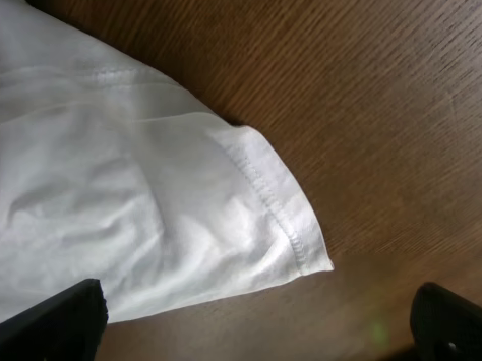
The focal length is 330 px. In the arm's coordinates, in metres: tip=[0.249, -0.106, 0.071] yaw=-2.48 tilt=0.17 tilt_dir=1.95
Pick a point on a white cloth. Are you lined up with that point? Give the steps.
White cloth: pixel (74, 141)
Spot straight below the gripper: (267, 155)
Error right in the picture ≈ -0.095 m
Error up in the picture ≈ 0.005 m
Picture right, in the arm's axes = (cos(yaw), sin(yaw)) = (cos(-2.48), sin(-2.48)) = (-0.789, -0.614)
Picture up, in the arm's axes = (-sin(yaw), cos(yaw)) = (0.614, -0.789)
Move = error right × picture right + error up × picture up = -0.095 × (-0.789, -0.614) + 0.005 × (0.614, -0.789) = (0.078, 0.054) m
New position = tip + move = (0.249, -0.106) + (0.078, 0.054) = (0.327, -0.052) m
Length of the move = √(0.078² + 0.054²) = 0.095 m
Lined up (within 0.02 m)? 0.095 ≥ 0.02, so no
